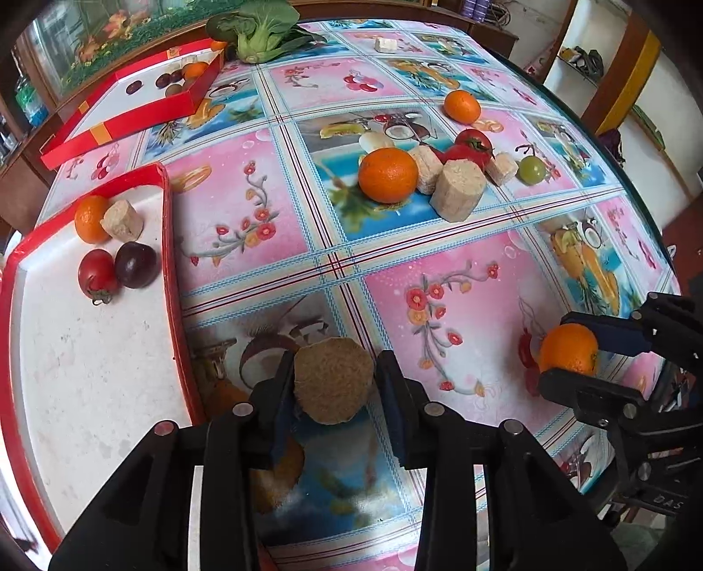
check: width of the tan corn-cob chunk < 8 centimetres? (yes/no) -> yes
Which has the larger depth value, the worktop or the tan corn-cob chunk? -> the worktop
